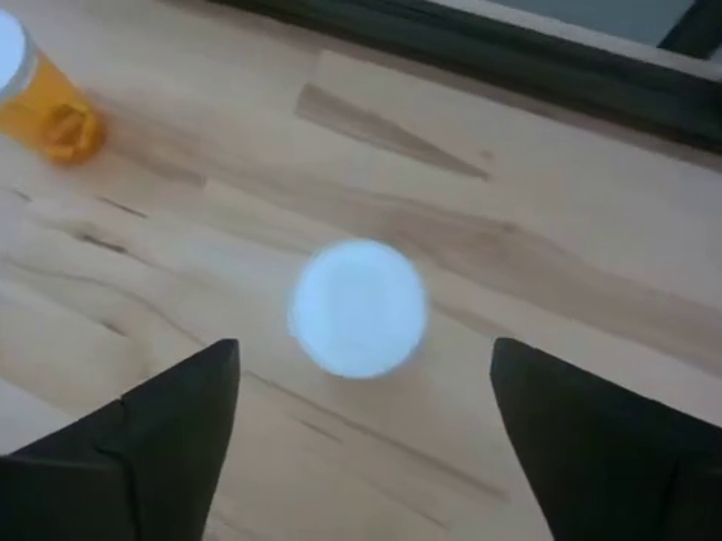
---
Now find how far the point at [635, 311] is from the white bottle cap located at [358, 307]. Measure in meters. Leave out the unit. 0.134
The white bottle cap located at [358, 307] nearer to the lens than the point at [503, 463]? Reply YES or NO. YES.
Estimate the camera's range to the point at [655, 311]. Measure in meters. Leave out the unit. 0.222
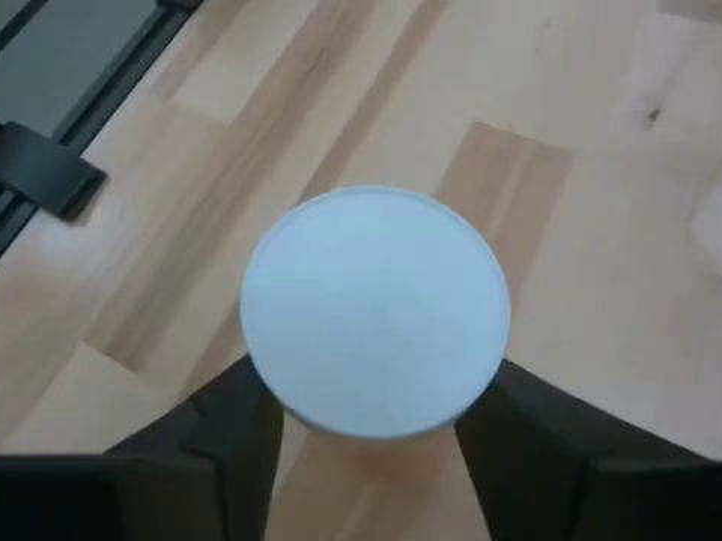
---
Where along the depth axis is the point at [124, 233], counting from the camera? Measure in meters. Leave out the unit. 0.177
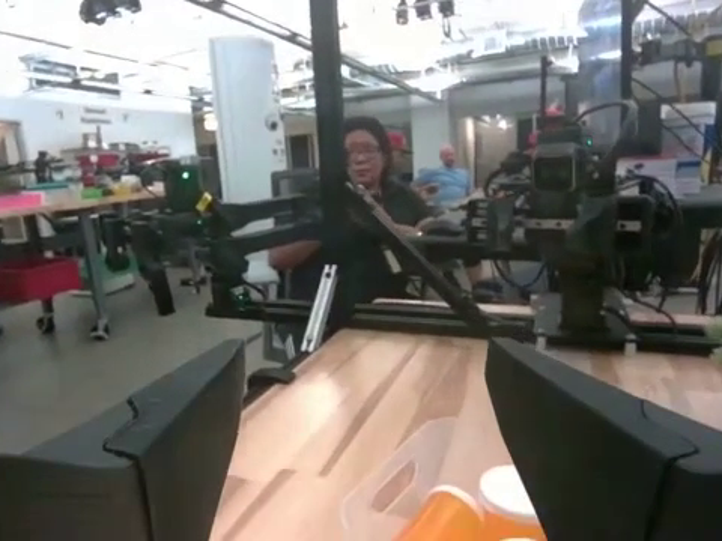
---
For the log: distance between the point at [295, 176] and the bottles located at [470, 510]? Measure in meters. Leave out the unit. 1.618
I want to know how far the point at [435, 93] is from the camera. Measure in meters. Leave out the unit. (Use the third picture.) 4.705
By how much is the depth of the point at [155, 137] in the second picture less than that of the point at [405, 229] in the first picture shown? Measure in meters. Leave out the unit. 0.041
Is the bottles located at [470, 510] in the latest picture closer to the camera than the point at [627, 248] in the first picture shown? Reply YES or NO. NO.
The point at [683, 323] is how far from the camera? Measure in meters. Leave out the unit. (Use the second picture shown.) 0.150
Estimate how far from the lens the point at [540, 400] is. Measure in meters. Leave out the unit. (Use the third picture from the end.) 0.089
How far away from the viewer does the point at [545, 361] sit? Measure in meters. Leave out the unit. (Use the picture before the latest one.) 0.148
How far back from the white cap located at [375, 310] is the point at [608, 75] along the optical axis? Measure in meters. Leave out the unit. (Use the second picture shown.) 0.111
